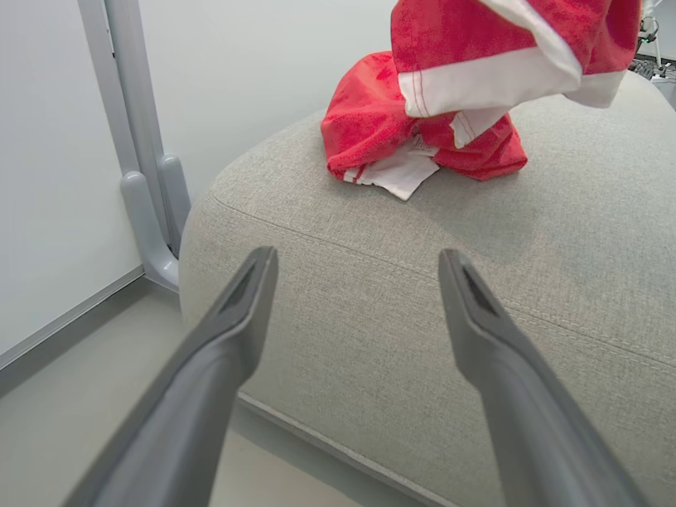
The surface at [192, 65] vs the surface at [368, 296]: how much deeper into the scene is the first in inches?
13.4 inches.
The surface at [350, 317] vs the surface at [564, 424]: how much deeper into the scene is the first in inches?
10.2 inches.
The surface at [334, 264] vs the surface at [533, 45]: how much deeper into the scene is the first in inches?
3.6 inches.
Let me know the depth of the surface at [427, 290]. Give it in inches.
12.1 inches.
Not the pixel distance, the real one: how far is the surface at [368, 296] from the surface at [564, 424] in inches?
10.0 inches.
